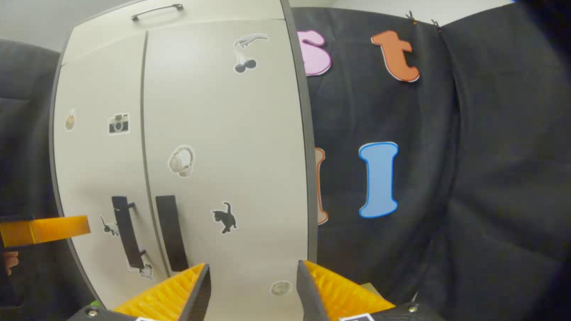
Between the shoe cabinet near x=193, y=145 and the small handle near x=178, y=7, how far is it (millimetres)? Digits only. Answer: 326
how far between the spot at pixel x=177, y=298 and the spot at pixel x=363, y=203
Report lengths in millimetres. Digits only. Answer: 764
Guess how far the spot at pixel x=329, y=144 is from the lens. Report lengths in millimetres. Digits only. Answer: 752
Kindly provide the distance between the spot at pixel x=272, y=202 and the spot at pixel x=183, y=263. Report lengths in millimetres. Digits only. Answer: 203
Compare the small handle near x=178, y=7 with the spot at pixel x=177, y=298: which one is closer to the camera? Answer: spot at pixel x=177, y=298
